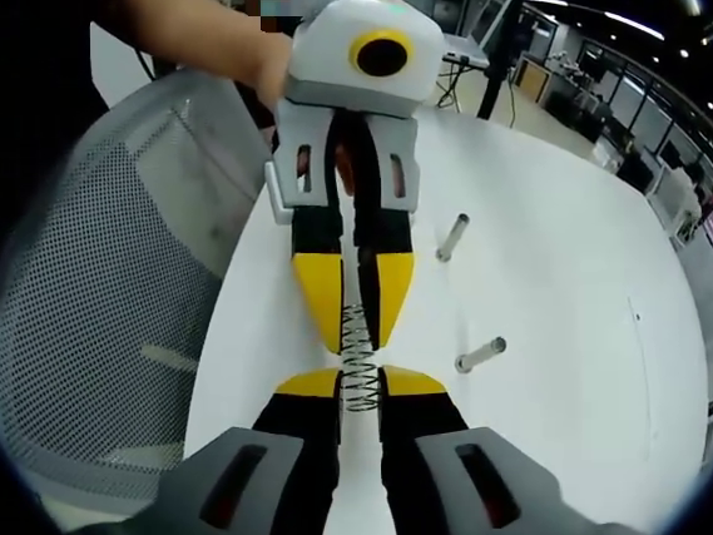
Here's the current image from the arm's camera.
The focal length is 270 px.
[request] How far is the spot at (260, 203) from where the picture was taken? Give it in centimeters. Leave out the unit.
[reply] 28.4
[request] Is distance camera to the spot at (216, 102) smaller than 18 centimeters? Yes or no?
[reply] No.
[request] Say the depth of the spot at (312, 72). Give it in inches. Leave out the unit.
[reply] 3.8
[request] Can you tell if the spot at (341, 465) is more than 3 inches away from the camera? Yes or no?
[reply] Yes.
